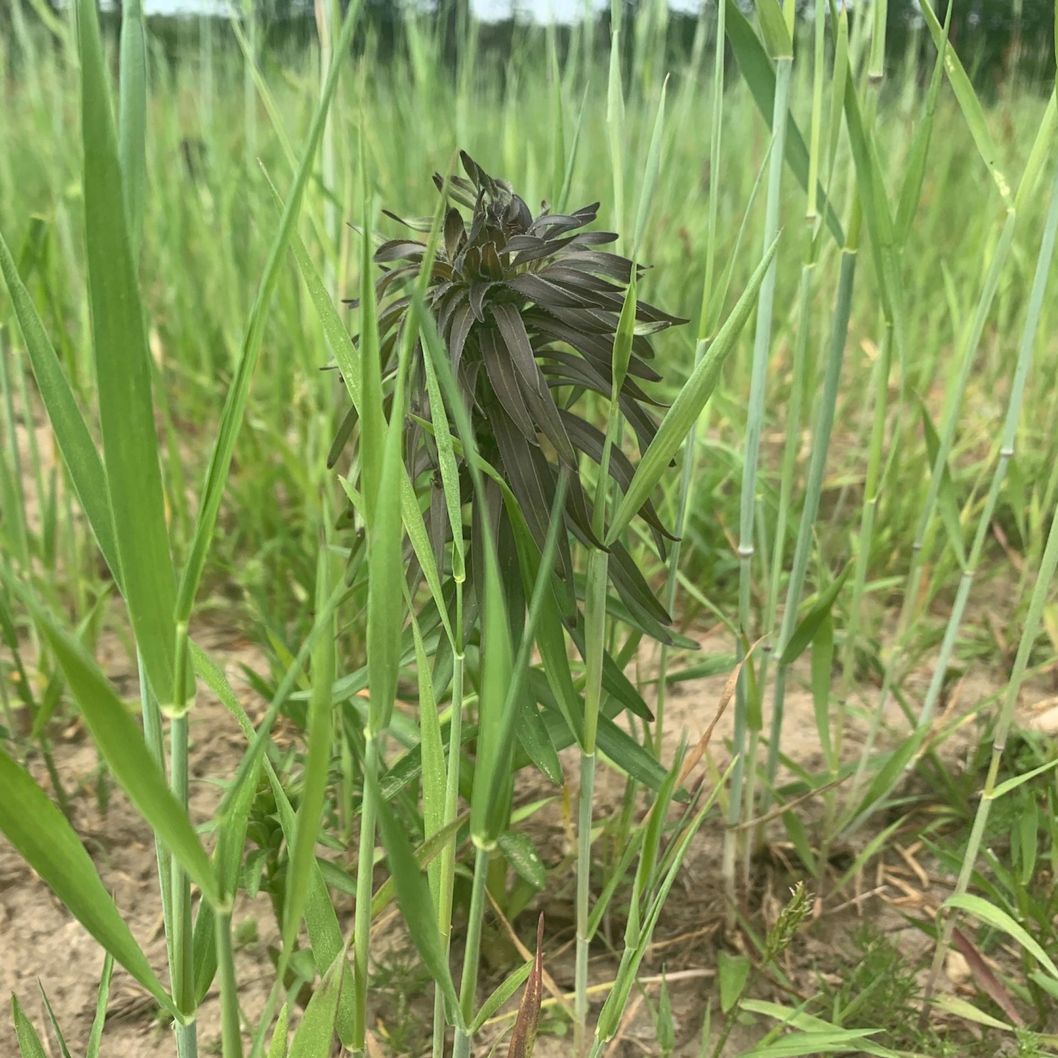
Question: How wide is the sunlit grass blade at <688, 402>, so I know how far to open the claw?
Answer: 0.4 inches

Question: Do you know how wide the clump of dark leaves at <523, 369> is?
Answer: 5.2 inches

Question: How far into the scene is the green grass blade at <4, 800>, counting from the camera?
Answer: 12.2 inches

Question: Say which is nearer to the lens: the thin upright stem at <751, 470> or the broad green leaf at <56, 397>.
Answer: the broad green leaf

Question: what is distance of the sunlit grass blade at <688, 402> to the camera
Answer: 15.7 inches

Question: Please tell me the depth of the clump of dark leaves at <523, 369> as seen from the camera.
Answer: 16.4 inches

